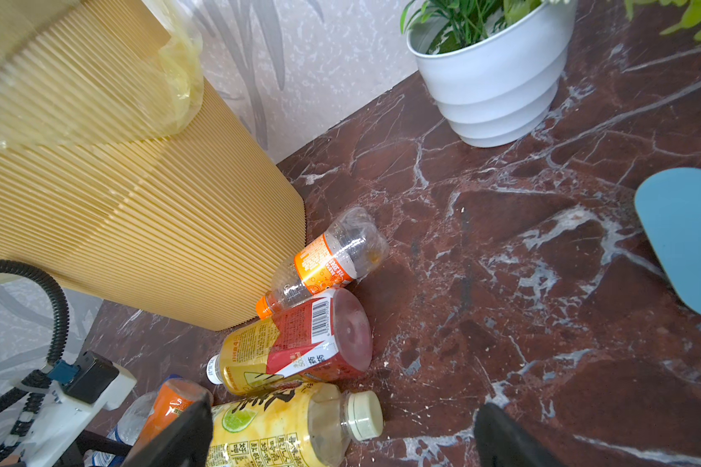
Check the distance from my fingertips to the yellow-labelled bottle located at x=284, y=433.
Answer: Roughly 15 centimeters.
